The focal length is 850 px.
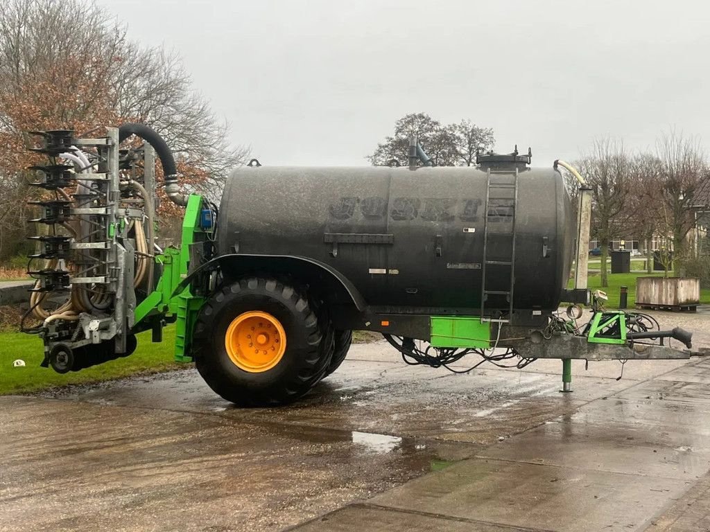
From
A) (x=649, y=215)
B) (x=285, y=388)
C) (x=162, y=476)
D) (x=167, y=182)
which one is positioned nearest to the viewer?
(x=162, y=476)

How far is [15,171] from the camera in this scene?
81.1ft

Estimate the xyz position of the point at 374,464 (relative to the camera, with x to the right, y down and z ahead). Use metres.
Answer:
(0.15, 1.52, 6.50)

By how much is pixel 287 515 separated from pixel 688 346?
5.37 meters

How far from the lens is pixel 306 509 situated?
5316 millimetres

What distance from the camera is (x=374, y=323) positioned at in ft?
30.1

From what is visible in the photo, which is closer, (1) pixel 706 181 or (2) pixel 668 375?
(2) pixel 668 375

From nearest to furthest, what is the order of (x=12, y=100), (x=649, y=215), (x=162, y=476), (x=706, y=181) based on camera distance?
(x=162, y=476), (x=12, y=100), (x=706, y=181), (x=649, y=215)

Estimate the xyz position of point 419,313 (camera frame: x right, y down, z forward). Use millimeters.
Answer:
(695, 509, 9094)

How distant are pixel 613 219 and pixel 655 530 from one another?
34.0m

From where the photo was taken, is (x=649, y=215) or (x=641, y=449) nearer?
(x=641, y=449)

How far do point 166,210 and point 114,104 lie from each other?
607cm

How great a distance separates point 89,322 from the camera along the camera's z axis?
9250mm

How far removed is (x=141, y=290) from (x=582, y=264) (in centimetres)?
509

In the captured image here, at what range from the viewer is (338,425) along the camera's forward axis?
316 inches

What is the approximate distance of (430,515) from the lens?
516 cm

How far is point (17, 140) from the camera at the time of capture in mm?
24234

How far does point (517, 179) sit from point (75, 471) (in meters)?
5.13

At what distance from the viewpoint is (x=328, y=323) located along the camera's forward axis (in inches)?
360

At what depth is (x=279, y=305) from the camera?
8727 mm

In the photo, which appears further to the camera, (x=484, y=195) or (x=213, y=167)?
(x=213, y=167)

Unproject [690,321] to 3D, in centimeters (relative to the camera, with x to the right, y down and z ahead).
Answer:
(792, 132, 2000)

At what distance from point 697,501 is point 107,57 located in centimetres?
2816
